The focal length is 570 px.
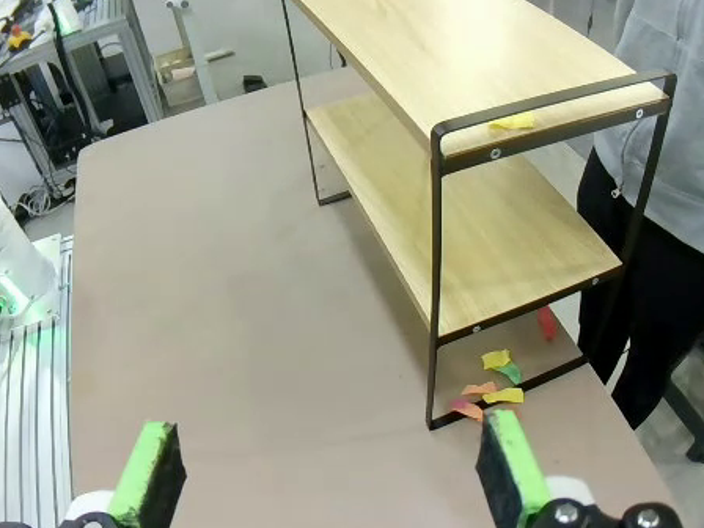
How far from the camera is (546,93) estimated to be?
1.176 ft

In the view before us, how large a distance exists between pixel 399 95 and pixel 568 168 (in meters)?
2.019

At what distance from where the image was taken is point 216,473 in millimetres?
566

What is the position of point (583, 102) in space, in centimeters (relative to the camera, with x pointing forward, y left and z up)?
(36.4, -16.3, 11.1)

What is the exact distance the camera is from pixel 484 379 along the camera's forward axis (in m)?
0.616

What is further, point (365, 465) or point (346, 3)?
point (365, 465)

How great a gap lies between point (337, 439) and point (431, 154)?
35.9 centimetres

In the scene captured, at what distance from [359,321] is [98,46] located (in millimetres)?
2493

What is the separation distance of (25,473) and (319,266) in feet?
1.775

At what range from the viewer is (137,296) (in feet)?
2.472

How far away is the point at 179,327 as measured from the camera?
709 millimetres

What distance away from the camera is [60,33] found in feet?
6.292

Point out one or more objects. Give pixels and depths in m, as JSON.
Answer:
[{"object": "shelf", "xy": [470, 104], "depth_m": 0.371}, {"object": "scrap", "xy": [513, 121], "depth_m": 0.350}]

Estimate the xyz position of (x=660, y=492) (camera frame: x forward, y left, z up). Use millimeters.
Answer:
(493, -323, -233)

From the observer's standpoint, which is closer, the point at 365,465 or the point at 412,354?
the point at 365,465

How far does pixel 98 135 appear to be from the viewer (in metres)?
2.284

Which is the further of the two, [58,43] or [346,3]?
[58,43]

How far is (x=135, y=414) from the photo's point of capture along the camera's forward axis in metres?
0.623
